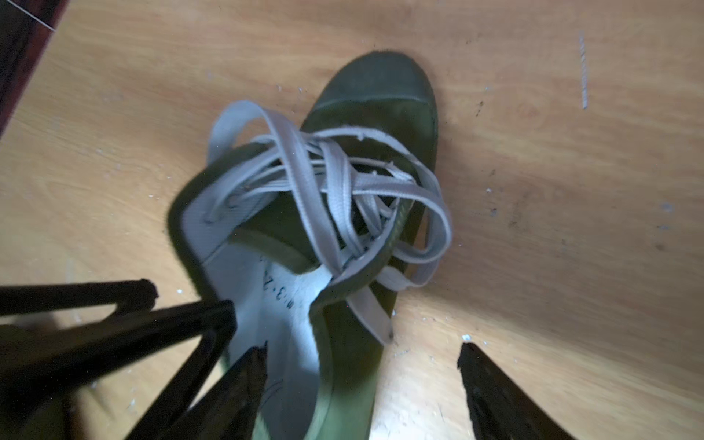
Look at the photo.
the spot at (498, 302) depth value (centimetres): 15.1
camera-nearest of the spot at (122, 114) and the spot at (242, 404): spot at (242, 404)
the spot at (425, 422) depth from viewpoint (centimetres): 15.0
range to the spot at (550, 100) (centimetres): 16.4
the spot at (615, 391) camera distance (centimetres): 13.0
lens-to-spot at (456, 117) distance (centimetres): 17.8
